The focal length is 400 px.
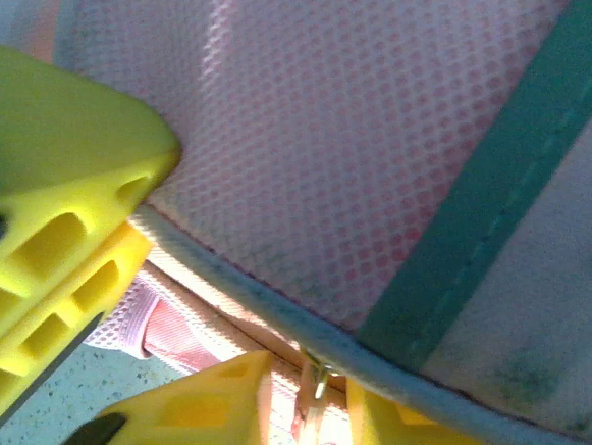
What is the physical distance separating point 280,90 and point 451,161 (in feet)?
0.105

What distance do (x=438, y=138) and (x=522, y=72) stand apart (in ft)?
0.050

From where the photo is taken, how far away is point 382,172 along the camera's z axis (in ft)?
0.216

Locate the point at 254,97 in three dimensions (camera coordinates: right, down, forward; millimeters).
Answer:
(-8, -23, 73)

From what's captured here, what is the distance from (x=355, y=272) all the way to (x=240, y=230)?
0.85 inches

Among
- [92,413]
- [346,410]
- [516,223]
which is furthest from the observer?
[92,413]

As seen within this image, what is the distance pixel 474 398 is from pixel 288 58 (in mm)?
64

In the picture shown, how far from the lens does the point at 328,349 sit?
64 mm

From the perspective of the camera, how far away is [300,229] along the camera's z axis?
69 mm

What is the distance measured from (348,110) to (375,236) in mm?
22

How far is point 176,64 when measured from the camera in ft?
0.263

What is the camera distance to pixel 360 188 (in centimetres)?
6.7

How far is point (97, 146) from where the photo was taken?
6.2cm

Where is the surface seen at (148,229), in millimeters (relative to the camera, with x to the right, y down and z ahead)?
(-27, 1, 75)

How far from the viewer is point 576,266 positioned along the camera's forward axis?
2.29 inches

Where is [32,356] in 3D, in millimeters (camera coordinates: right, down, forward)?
(-46, 23, 69)

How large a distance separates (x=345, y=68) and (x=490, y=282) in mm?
42

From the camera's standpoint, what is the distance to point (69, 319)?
7.4 cm

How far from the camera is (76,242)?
0.064 metres

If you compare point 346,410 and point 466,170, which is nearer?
point 466,170

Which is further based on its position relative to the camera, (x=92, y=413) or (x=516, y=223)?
(x=92, y=413)

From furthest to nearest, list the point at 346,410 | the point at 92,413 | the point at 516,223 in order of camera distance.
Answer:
the point at 92,413
the point at 346,410
the point at 516,223
